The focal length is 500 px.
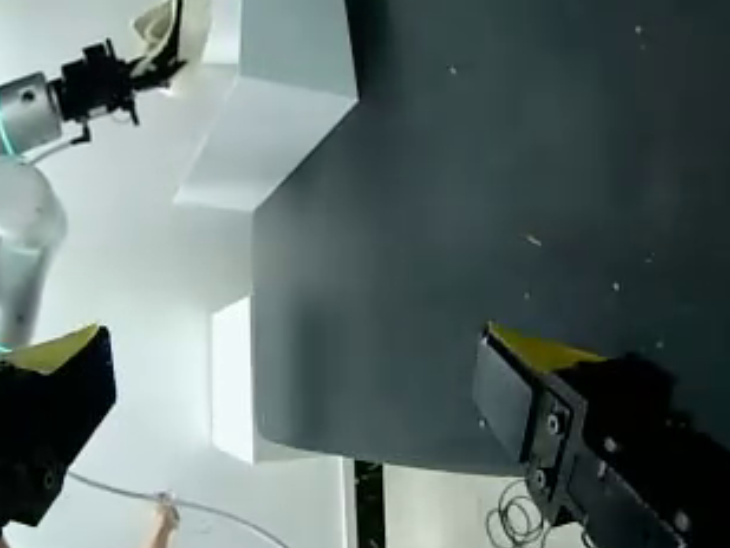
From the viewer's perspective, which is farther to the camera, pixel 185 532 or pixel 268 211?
pixel 185 532

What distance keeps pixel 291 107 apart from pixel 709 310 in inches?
18.27

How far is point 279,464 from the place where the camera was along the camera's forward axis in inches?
65.75

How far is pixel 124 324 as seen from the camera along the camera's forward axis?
147.9 cm

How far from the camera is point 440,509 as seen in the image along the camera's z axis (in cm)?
150.5

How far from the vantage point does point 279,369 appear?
70.2 cm

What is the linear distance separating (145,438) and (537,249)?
1.50 meters

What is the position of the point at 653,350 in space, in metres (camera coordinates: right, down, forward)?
(0.156, 0.050, 0.239)

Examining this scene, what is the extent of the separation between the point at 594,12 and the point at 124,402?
5.245ft

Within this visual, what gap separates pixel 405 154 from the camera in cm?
45.4

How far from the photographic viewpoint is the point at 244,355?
4.124 feet

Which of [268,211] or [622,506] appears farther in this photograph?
[268,211]

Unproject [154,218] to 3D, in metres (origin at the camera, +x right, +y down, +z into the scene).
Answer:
(-0.704, -0.170, 1.573)

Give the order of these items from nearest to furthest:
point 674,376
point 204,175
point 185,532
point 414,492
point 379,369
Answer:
1. point 674,376
2. point 379,369
3. point 204,175
4. point 185,532
5. point 414,492

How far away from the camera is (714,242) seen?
0.21 m

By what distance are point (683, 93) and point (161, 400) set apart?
1.61 m

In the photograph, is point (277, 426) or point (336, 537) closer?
point (277, 426)

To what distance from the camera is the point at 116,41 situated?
61.01 inches

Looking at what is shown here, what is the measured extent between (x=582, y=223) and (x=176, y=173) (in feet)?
5.22

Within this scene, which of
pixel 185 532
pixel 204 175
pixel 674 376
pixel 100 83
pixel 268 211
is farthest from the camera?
pixel 185 532

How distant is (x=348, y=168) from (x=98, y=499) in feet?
4.71

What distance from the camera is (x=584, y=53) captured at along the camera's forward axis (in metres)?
0.27

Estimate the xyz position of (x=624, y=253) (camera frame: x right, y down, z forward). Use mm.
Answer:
(148, -4, 257)
